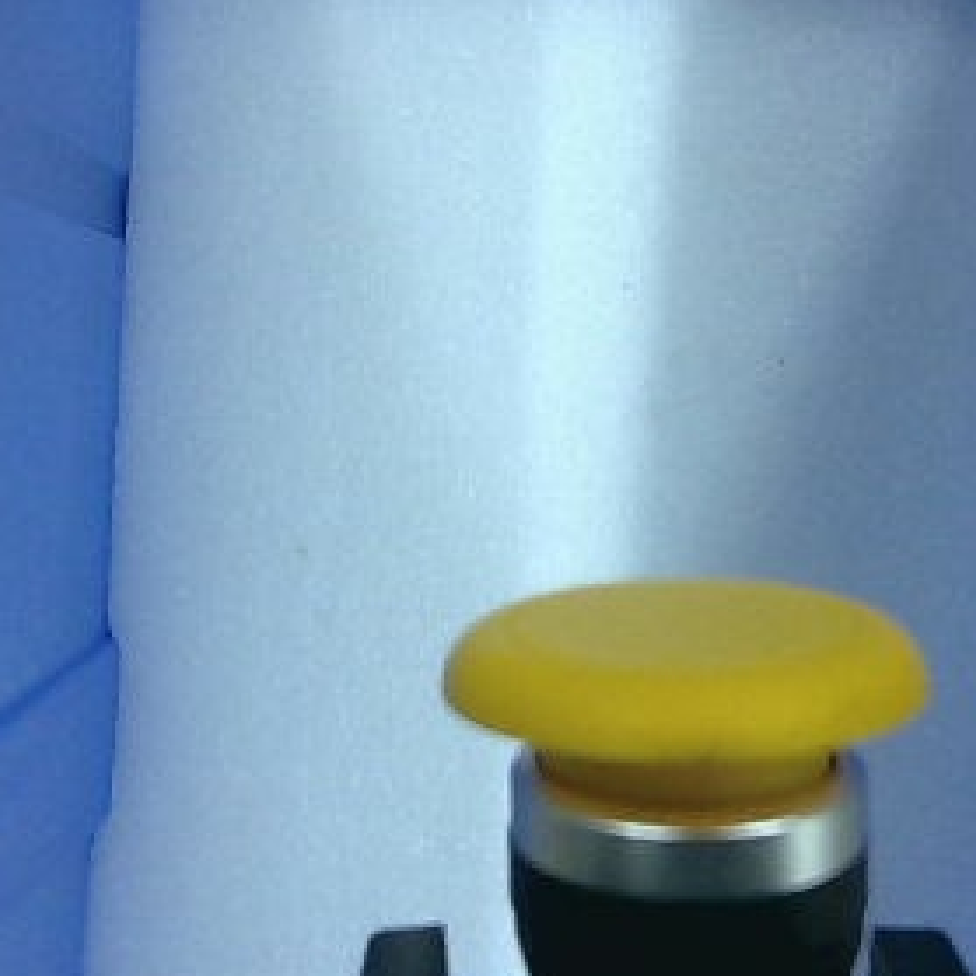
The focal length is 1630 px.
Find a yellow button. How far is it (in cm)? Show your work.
Pixel: (690, 701)
Endpoints: (453, 699), (925, 699)
Apparent size = 925 − 453 = 472 px
Real size ≈ 4.3 cm
Depth = focal length × real size ÷ apparent size = 1630 × 4.3 ÷ 472 = 14.8 cm
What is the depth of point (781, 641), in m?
0.149
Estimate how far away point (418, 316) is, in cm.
30.1
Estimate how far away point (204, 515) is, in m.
0.299
